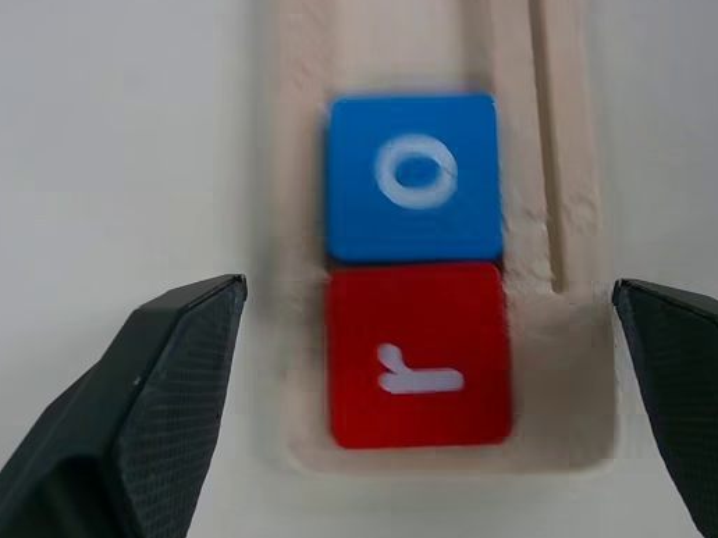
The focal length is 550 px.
Operator: whats closer to the camera the point at column 493, row 370 or the point at column 341, row 22
(a) the point at column 493, row 370
(b) the point at column 341, row 22
Robot: a
Operator: What's the distance between the point at column 394, row 38 and the point at column 493, row 370?
(a) 72 mm
(b) 129 mm
(c) 232 mm
(d) 40 mm
Robot: a
Operator: I'm checking: the point at column 439, row 321 further than 200 mm from the camera?
(a) No
(b) Yes
Robot: a
Operator: Pick the farther one: the point at column 85, row 490 or the point at column 486, row 186.
(a) the point at column 85, row 490
(b) the point at column 486, row 186
Robot: b
Operator: Estimate the camera's range to the point at column 394, row 38.
(a) 114 mm
(b) 53 mm
Robot: a
